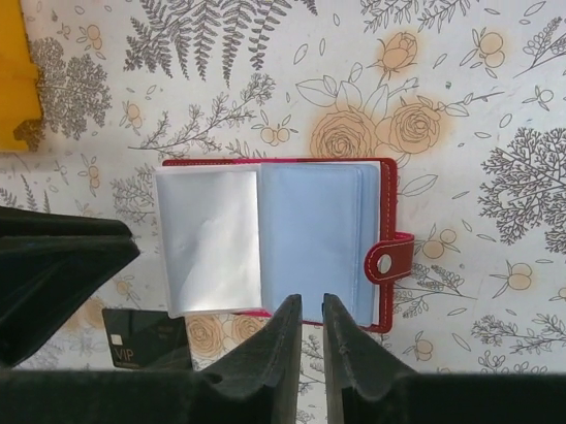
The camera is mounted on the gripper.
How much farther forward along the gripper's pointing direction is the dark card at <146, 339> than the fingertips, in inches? 2.9 in
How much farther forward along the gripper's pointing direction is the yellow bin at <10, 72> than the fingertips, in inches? 7.7 in
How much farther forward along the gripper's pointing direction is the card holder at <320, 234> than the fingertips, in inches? 3.2 in
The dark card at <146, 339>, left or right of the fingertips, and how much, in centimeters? Left 13.5 cm
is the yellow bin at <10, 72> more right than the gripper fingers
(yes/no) No
